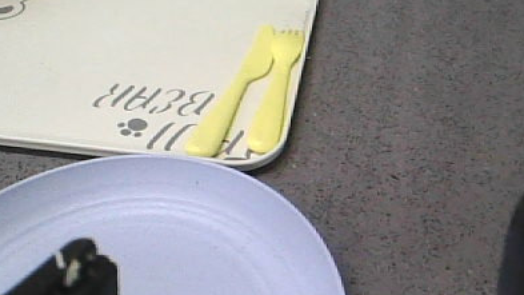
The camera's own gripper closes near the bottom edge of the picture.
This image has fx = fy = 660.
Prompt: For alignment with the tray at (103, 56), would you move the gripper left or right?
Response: Left.

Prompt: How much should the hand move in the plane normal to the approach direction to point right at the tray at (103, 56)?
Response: Left 15.4 centimeters / down 7.9 centimeters.

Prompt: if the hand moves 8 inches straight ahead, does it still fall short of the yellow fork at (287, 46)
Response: Yes.

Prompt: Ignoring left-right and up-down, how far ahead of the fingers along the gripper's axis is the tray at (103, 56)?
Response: About 40.0 centimeters.

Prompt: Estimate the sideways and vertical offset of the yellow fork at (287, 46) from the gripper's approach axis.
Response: Left 0.9 centimeters / down 7.2 centimeters.

